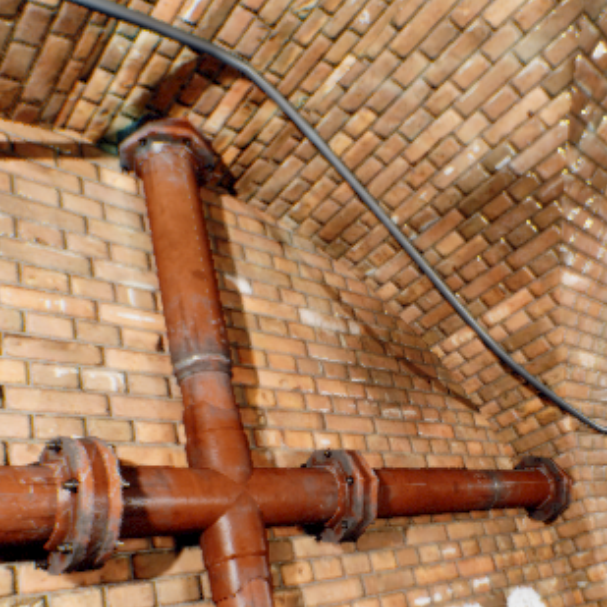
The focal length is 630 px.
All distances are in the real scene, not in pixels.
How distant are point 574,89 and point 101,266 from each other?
2.00 metres

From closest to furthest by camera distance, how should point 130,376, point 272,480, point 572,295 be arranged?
1. point 272,480
2. point 130,376
3. point 572,295

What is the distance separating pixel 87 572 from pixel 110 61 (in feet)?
5.77

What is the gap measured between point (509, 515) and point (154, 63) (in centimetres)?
269

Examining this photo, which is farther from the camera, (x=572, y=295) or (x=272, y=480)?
(x=572, y=295)

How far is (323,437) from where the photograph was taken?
271 centimetres

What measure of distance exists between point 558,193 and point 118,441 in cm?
217

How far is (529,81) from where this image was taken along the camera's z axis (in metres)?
2.66

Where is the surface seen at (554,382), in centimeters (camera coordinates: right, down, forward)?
(138, 43, 328)

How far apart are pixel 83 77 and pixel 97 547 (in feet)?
5.55

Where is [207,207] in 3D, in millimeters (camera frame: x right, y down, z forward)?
(-407, -399, 3053)

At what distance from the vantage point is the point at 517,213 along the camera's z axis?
302 centimetres

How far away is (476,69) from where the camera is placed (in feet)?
8.76

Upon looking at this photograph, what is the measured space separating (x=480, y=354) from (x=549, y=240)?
0.77 meters

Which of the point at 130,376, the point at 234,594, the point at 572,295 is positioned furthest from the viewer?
the point at 572,295

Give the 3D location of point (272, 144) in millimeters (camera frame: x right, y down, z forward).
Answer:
(-112, -665, 2991)

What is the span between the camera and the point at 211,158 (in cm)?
288

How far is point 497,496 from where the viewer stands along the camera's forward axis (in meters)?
2.97

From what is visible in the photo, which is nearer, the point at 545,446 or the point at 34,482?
the point at 34,482

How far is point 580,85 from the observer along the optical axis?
265 centimetres

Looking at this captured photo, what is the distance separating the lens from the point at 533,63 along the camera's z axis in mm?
2616

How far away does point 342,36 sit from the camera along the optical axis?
102 inches

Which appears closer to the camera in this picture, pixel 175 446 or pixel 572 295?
pixel 175 446
